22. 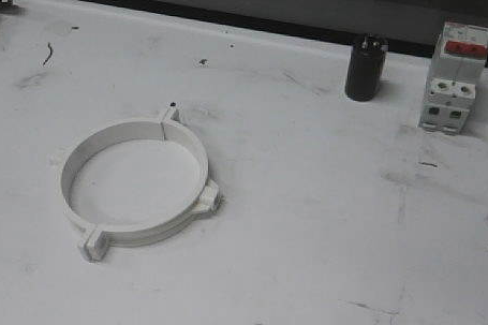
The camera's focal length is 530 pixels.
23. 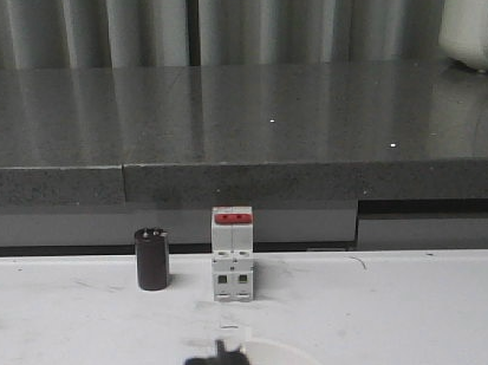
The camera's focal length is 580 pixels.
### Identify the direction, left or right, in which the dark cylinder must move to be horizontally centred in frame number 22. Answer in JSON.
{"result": "left"}

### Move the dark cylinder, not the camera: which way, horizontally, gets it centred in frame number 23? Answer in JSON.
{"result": "right"}

